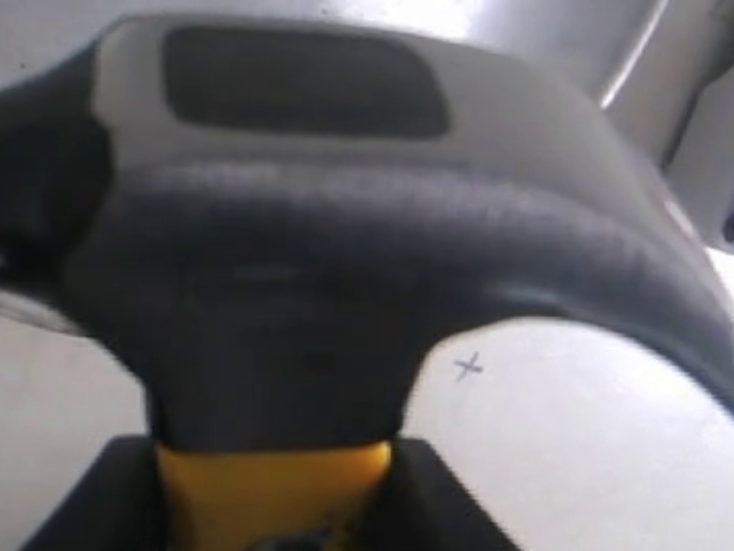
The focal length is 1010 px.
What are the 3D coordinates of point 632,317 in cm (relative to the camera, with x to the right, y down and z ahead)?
(2.1, 0.3, 8.6)

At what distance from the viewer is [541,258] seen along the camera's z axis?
0.259ft

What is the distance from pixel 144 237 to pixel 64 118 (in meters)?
0.011

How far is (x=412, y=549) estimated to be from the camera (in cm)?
9.6

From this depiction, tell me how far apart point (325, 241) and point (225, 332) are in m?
0.011

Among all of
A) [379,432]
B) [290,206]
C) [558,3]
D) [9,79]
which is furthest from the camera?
[558,3]

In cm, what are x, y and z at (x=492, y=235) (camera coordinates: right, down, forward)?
(0.9, -0.3, 7.7)

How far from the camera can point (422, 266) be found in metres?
0.075

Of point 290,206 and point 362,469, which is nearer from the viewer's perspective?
point 290,206

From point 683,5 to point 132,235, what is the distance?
216 millimetres

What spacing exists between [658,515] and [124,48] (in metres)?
0.298

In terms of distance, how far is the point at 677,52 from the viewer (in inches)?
10.15

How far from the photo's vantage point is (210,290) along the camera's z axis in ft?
0.236

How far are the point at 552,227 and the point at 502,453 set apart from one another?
215mm

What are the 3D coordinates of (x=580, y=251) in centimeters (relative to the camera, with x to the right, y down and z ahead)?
(1.6, -0.2, 8.0)

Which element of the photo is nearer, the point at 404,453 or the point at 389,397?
the point at 389,397

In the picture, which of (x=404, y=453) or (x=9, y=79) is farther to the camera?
(x=9, y=79)

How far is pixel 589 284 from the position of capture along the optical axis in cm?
8.2

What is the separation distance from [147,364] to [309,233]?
0.059 ft

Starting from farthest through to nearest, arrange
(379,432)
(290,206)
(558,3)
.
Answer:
(558,3) → (379,432) → (290,206)

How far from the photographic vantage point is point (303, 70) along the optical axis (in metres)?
0.077

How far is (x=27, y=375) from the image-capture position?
20.0cm

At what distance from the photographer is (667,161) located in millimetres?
270
